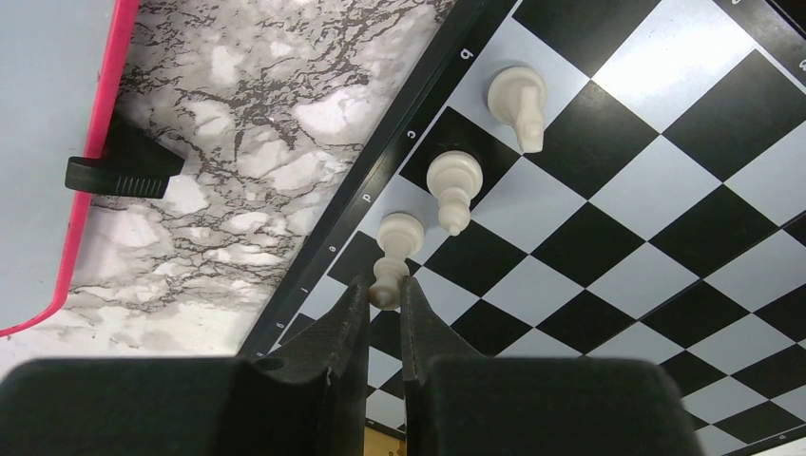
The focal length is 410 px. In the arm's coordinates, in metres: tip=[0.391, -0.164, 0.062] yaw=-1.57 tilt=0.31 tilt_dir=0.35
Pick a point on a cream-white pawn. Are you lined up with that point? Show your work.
Cream-white pawn: pixel (401, 233)
Spot straight below the gripper: (395, 241)
Gap right in the picture ≈ 0.003 m
Gap up in the picture ≈ 0.010 m
Picture right, in the arm's axes = (cos(yaw), sin(yaw)) = (cos(-1.57), sin(-1.57)) = (0.001, -1.000)
Picture up, in the arm's axes = (-sin(yaw), cos(yaw)) = (1.000, 0.001)
Move = gap right · picture right + gap up · picture up = 0.003 · (0.001, -1.000) + 0.010 · (1.000, 0.001) = (0.010, -0.003) m
Target = tip + move = (0.391, -0.164) + (0.010, -0.003) = (0.401, -0.167) m
Distance to move = √(0.010² + (-0.003)²) = 0.010 m
Lined up (within 0.02 m)? 0.010 < 0.02, so yes
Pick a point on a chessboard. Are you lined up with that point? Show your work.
Chessboard: pixel (625, 256)
Spot straight below the gripper: (395, 241)
Gap right in the picture ≈ 0.092 m
Gap up in the picture ≈ 0.001 m
Picture right, in the arm's axes = (cos(yaw), sin(yaw)) = (cos(-1.57), sin(-1.57)) = (0.001, -1.000)
Picture up, in the arm's axes = (-sin(yaw), cos(yaw)) = (1.000, 0.001)
Move = gap right · picture right + gap up · picture up = 0.092 · (0.001, -1.000) + 0.001 · (1.000, 0.001) = (0.001, -0.092) m
Target = tip + move = (0.391, -0.164) + (0.001, -0.092) = (0.392, -0.256) m
Distance to move = √(0.001² + (-0.092)²) = 0.092 m
Lined up (within 0.02 m)? 0.092 ≥ 0.02, so no
